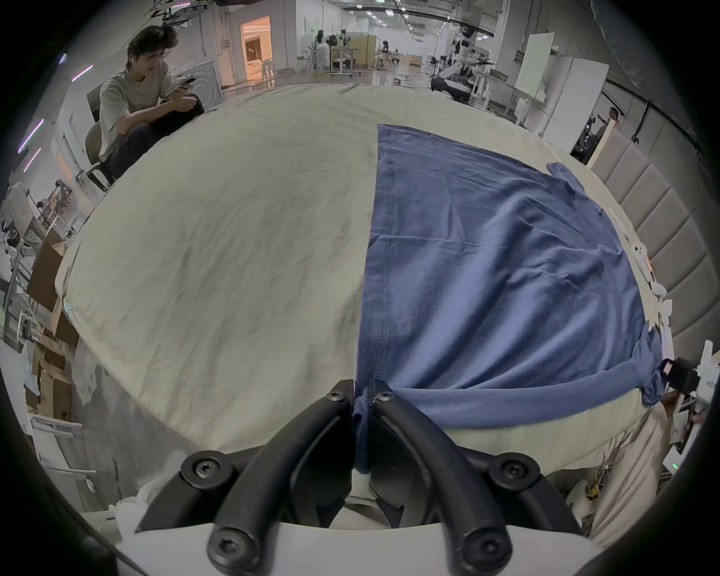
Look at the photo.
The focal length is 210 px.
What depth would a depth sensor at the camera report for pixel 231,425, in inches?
4.4 in

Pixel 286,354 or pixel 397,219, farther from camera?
pixel 397,219

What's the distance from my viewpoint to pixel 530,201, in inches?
9.9 in

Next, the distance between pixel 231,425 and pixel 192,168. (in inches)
16.3 in

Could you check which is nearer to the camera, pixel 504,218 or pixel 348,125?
pixel 504,218

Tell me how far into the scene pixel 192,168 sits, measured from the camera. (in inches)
10.6 in

